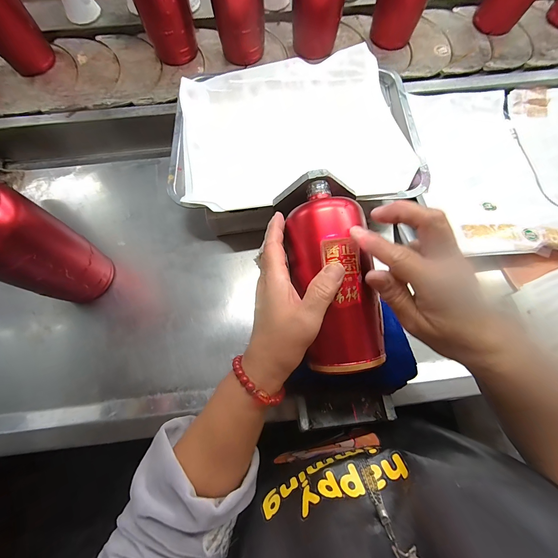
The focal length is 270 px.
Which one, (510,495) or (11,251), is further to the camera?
(11,251)

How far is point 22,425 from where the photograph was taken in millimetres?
327

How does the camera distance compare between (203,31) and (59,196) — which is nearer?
(59,196)

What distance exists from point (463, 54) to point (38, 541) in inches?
51.41

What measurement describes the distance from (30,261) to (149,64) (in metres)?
0.434

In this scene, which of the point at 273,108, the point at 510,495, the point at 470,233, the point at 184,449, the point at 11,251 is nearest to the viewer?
the point at 510,495

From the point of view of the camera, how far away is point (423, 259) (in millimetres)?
205

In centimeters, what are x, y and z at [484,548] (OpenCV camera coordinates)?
(11.0, 14.4, 14.6)

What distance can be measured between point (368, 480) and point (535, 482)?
116mm

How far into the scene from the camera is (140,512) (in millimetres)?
215

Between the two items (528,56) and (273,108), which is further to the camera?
(528,56)

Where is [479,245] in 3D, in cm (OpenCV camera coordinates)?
(27.7, -4.7, 37.9)

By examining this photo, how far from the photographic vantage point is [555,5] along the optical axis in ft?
1.789

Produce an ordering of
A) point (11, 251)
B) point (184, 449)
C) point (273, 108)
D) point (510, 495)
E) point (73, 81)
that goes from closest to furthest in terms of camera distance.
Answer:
point (510, 495) → point (184, 449) → point (11, 251) → point (273, 108) → point (73, 81)

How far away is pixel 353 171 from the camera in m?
0.405

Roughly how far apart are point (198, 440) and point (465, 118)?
0.634 m

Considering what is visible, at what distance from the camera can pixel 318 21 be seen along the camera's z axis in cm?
45.5

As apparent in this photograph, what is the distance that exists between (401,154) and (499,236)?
17.4 cm

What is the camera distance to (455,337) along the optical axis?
20.4 cm

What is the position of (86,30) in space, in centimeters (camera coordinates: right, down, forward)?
(-36.7, -47.5, 52.2)

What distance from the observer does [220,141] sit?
41.4 centimetres

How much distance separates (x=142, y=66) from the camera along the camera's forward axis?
502 mm

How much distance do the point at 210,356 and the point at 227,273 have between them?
0.380ft
